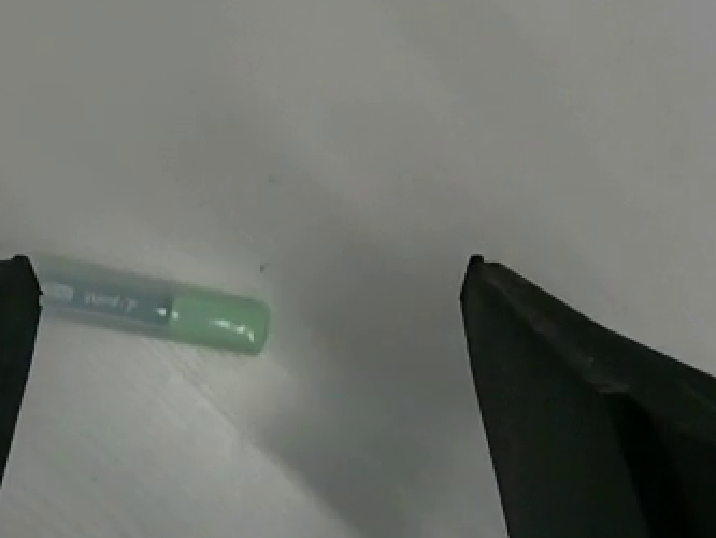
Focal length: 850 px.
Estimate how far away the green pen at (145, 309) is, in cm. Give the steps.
True span ≈ 2.3 cm
Endpoints: (141, 332), (153, 277)
Span in the image = sqrt((153 - 141)^2 + (332 - 277)^2) = 56 px
Depth = focal length * true span / span in the image = 850 * 2.3 / 56 = 34.9 cm
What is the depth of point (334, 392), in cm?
37.9
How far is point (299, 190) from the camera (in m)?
0.386
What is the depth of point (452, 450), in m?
0.395
